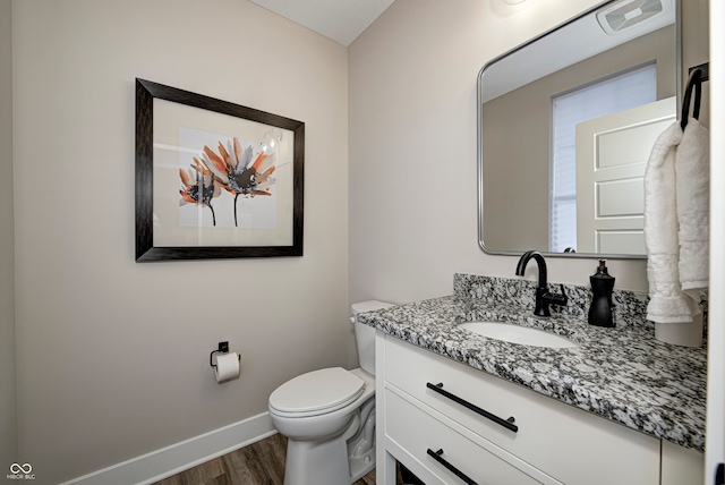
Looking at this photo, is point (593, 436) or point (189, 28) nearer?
point (593, 436)

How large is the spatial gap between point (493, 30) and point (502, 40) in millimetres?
73

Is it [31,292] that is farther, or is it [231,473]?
[231,473]

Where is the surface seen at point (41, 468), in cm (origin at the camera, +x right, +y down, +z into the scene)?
(-138, 97, 129)

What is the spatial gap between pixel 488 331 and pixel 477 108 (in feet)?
3.21

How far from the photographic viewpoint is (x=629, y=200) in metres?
0.98

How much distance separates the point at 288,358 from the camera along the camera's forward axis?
1.96 metres

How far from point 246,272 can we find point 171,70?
1.13 metres

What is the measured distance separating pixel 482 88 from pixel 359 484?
1970 mm

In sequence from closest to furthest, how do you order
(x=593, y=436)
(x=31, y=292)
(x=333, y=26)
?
(x=593, y=436) → (x=31, y=292) → (x=333, y=26)

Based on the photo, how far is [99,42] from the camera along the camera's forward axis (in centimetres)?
138

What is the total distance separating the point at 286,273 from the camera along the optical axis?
1.95 metres

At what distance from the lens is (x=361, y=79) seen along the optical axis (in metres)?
2.08

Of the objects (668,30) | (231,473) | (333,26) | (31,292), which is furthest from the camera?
(333,26)

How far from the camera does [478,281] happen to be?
4.48 feet

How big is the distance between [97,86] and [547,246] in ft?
6.81

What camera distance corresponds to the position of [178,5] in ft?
5.18

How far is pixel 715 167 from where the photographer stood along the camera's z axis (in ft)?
1.28

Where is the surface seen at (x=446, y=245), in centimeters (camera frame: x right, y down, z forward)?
(43, 1, 153)

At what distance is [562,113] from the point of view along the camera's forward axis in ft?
3.77

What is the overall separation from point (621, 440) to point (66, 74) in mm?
2222

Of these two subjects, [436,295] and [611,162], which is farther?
[436,295]

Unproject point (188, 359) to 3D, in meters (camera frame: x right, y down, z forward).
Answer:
(-0.94, 0.63, 1.62)
